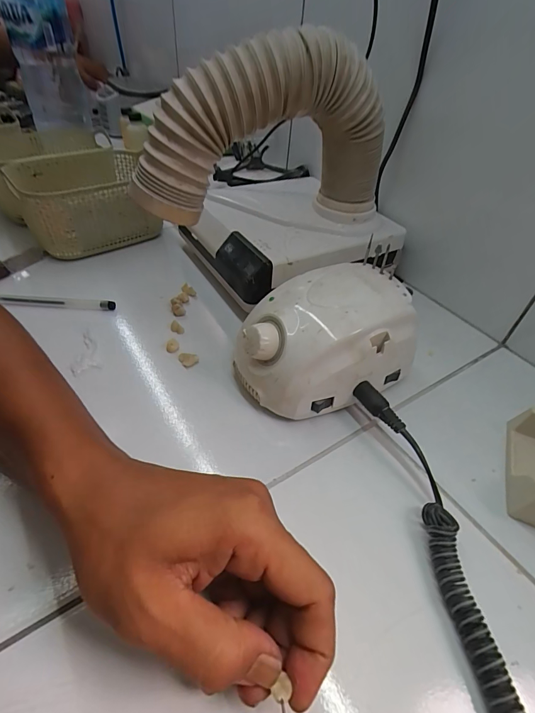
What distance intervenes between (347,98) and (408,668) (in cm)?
38.9

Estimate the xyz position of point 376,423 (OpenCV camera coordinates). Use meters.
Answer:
(0.090, 0.056, 0.300)

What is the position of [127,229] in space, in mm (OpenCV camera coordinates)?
(-179, -162, 463)

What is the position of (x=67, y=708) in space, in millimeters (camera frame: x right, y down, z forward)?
(-93, 164, 168)

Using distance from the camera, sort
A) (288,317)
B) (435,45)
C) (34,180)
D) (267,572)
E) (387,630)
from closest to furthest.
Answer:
1. (267,572)
2. (387,630)
3. (288,317)
4. (435,45)
5. (34,180)

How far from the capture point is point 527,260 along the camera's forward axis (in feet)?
1.781

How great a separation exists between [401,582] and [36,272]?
1.685 feet

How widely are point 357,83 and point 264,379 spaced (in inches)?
9.84

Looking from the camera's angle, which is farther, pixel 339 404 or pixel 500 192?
pixel 500 192

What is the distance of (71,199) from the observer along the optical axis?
39.9 cm

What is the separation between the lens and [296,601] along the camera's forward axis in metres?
0.159

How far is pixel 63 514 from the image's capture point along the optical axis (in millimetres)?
175

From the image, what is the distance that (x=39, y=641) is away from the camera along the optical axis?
185 millimetres

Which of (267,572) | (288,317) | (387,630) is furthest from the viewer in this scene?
(288,317)

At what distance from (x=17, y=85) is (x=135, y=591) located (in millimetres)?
1433

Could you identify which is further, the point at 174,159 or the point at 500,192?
the point at 500,192

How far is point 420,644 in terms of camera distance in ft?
0.642

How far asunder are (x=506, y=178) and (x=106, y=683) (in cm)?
62.7

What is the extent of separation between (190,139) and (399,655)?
0.369m

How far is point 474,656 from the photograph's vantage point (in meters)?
0.185

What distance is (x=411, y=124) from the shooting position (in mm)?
381

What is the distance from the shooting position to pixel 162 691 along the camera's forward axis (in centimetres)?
17.4
